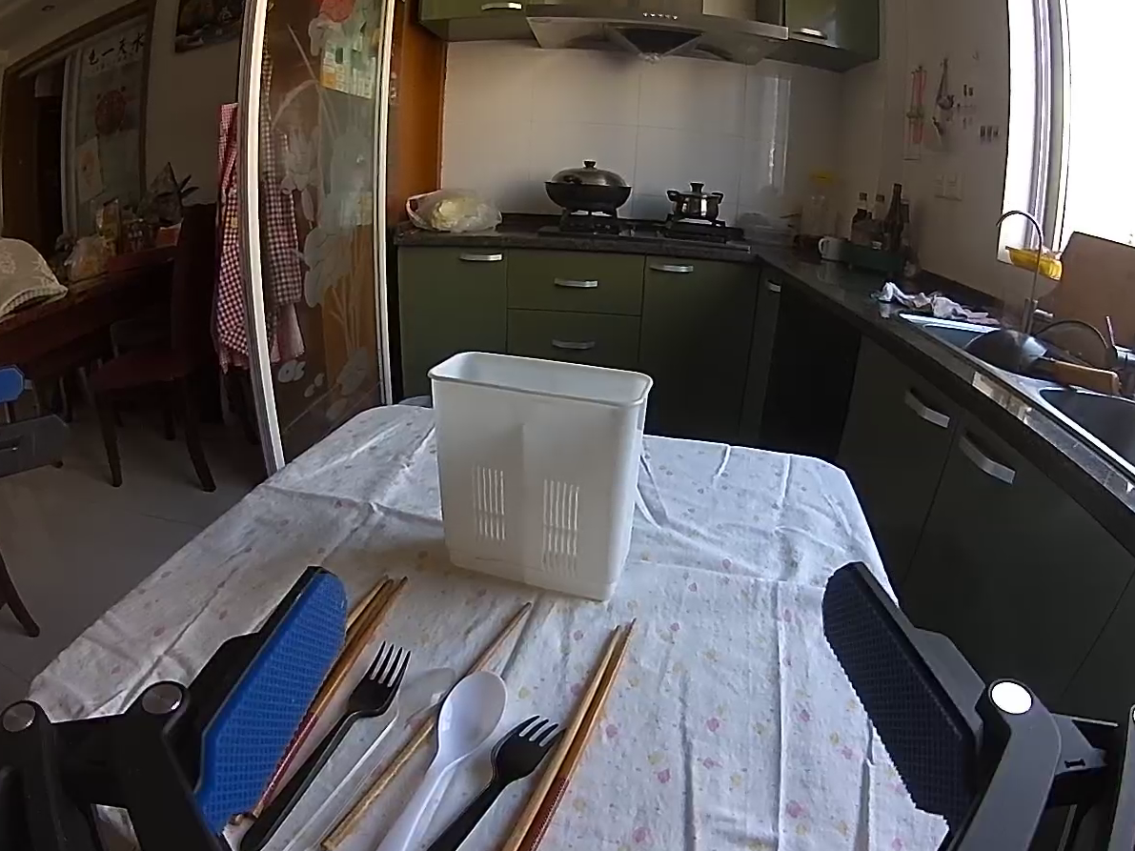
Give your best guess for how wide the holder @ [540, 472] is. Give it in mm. Close to 142 mm.
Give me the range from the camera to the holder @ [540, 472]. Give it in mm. Estimated at 387 mm.
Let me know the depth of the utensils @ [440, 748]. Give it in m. Roughly 0.286 m from the viewpoint.
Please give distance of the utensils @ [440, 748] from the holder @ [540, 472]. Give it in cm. They're about 18.8 cm apart.
